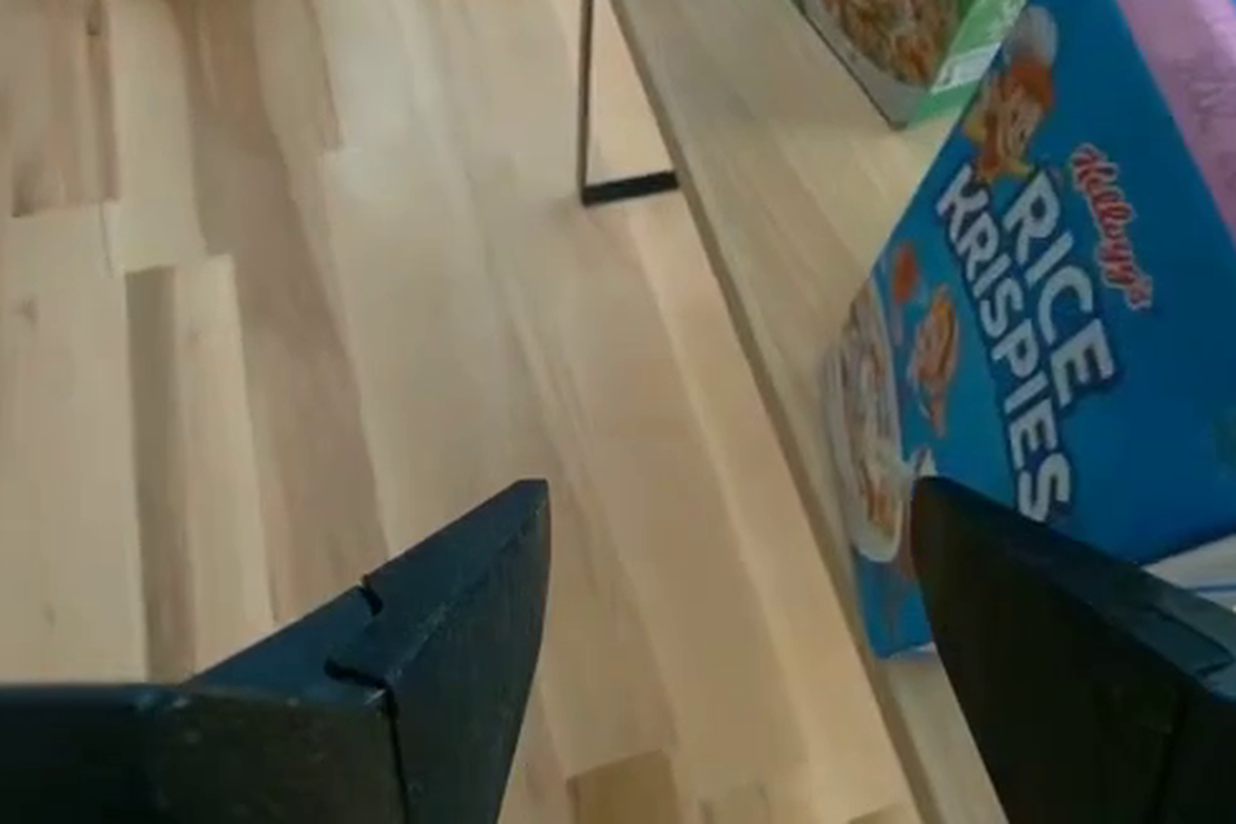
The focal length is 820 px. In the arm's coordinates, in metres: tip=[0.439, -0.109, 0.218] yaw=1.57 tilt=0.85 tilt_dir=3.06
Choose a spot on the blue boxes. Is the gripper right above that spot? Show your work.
Blue boxes: pixel (1153, 294)
Going straight down, the gripper lands at: (638, 700)
Gap right in the picture ~ 0.039 m
Gap up in the picture ~ 0.014 m
Picture right, in the arm's axes = (cos(yaw), sin(yaw)) = (cos(1.57), sin(1.57)) = (0.001, 1.000)
Picture up, in the arm's axes = (-sin(yaw), cos(yaw)) = (-1.000, 0.001)
Move = gap right * picture right + gap up * picture up = 0.039 * (0.001, 1.000) + 0.014 * (-1.000, 0.001) = (-0.014, 0.039) m
Goal = tip + move = (0.439, -0.109) + (-0.014, 0.039) = (0.425, -0.070) m
Length of the move = sqrt((-0.014)**2 + 0.039**2) = 0.041 m
Lined up (within 0.02 m)? 0.041 >= 0.02, so no
